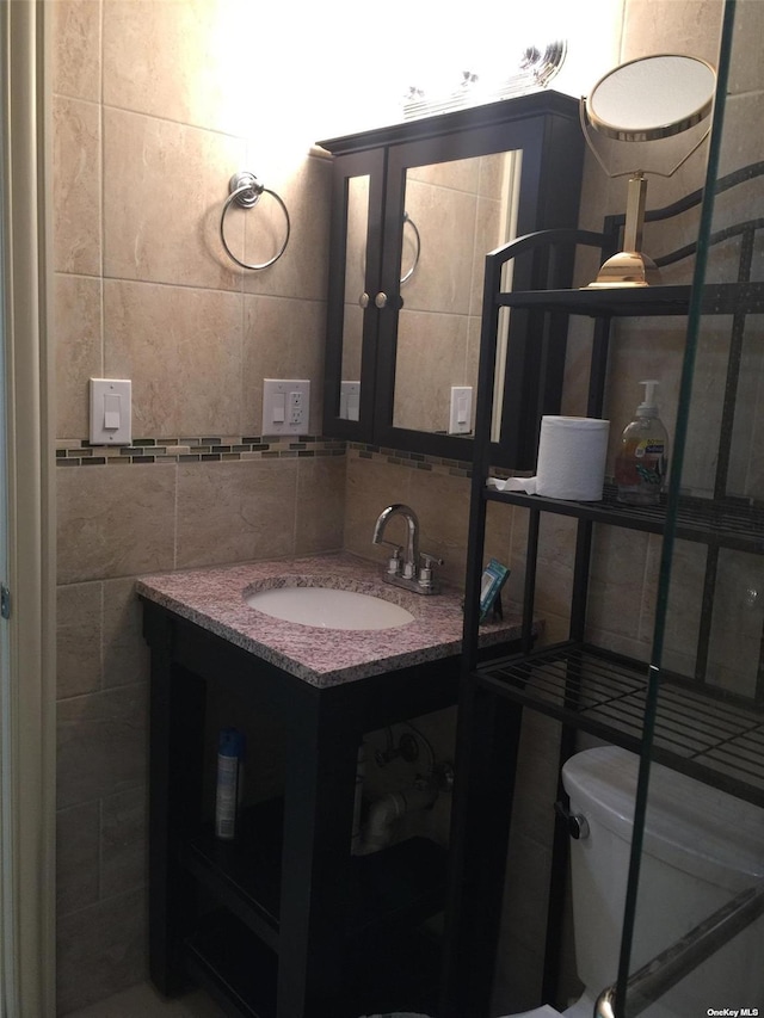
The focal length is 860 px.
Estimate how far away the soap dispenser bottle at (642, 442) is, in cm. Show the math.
Edge pixels: (650, 380), (636, 504)
Physical size ≈ 17.6 cm
Apparent size = √((650 − 636)² + (504 − 380)²) = 125 px
Distance from the camera = focal length × physical size / apparent size = 860 × 17.6 / 125 = 121.1 cm
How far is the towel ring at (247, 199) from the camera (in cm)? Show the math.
Edge pixels: (252, 173), (252, 273)
Physical size ≈ 20.1 cm
Apparent size = 273 − 173 = 100 px
Distance from the camera = focal length × physical size / apparent size = 860 × 20.1 / 100 = 172.9 cm
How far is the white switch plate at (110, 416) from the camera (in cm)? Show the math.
Edge pixels: (110, 379), (110, 445)
Physical size ≈ 12.7 cm
Apparent size = 445 − 379 = 66 px
Distance from the camera = focal length × physical size / apparent size = 860 × 12.7 / 66 = 165.5 cm
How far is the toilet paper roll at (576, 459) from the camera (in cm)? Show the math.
Edge pixels: (572, 416), (572, 501)
Physical size ≈ 11.9 cm
Apparent size = 501 − 416 = 85 px
Distance from the camera = focal length × physical size / apparent size = 860 × 11.9 / 85 = 120.4 cm
